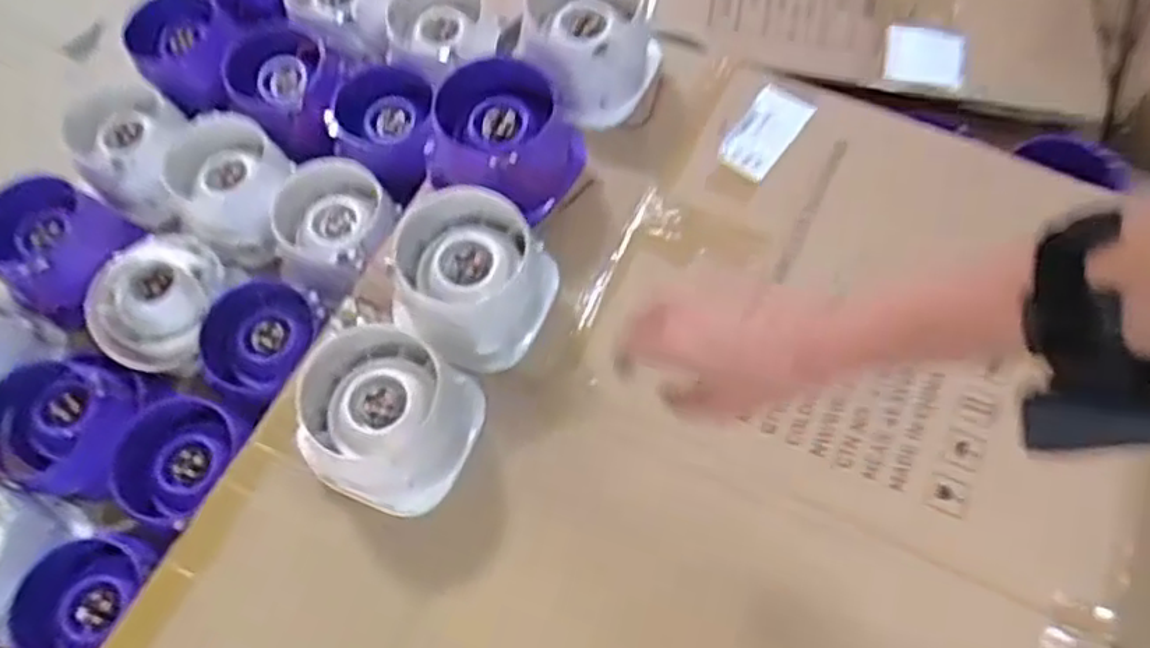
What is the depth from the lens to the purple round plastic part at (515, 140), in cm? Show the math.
Opposite edges: (432, 106), (584, 166)
Real span across the line of sight ≈ 15.9 cm
Apparent span = √((584 - 432)² + (166 - 106)²) = 163 px
Focal length ≈ 840 px
Depth = focal length × real span / apparent span = 840 × 15.9 / 163 = 81.9 cm
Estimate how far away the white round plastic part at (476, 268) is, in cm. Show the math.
Opposite edges: (476, 186), (476, 373)
Real span across the line of sight ≈ 16.8 cm
Apparent span = 373 - 186 = 187 px
Depth = focal length × real span / apparent span = 840 × 16.8 / 187 = 75.5 cm
